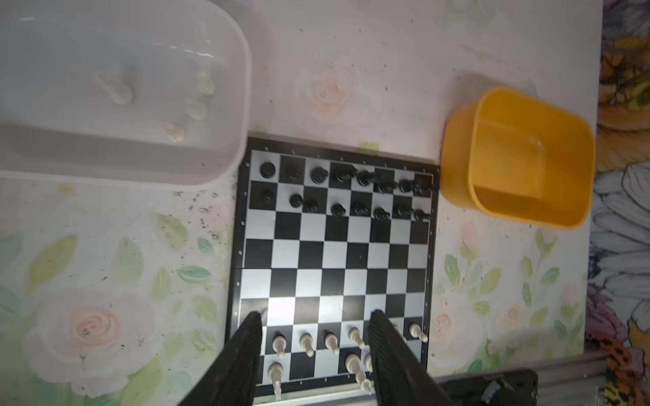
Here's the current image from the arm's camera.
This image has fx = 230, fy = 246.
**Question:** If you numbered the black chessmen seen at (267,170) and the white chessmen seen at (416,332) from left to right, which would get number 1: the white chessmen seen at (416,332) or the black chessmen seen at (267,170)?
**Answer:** the black chessmen

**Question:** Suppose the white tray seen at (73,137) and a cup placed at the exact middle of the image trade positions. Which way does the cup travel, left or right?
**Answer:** left

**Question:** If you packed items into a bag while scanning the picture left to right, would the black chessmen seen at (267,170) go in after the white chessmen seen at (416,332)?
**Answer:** no

